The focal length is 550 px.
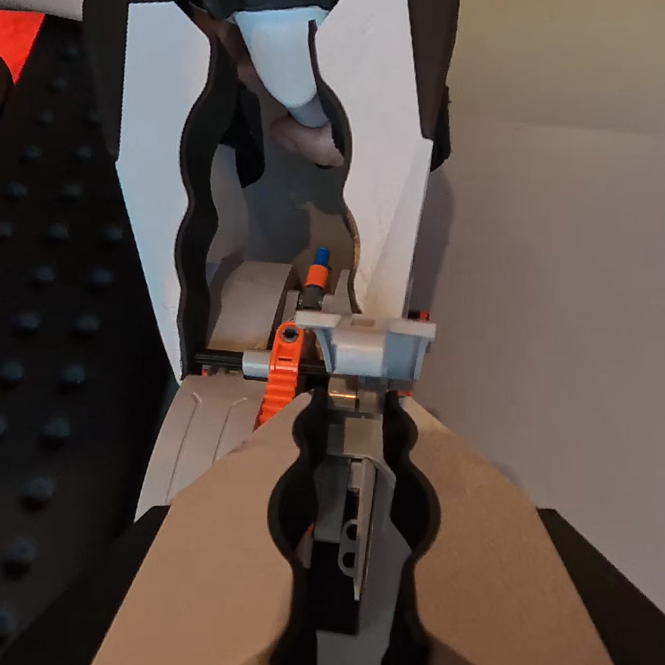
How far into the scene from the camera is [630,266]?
23.9 centimetres

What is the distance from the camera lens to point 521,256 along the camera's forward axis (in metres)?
0.246

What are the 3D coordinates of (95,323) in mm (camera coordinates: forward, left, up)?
(216, 89, -1)

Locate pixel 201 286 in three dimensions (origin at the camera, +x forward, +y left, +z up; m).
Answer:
(0.168, 0.038, 0.010)

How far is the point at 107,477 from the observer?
18.4 centimetres

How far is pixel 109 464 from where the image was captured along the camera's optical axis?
0.612ft

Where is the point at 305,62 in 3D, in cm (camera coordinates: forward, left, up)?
(19.3, 0.8, 7.9)

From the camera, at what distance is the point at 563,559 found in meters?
0.076

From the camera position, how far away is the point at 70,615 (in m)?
0.070

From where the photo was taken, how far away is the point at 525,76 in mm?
305

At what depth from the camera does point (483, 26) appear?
327mm

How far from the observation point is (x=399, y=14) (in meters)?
0.157
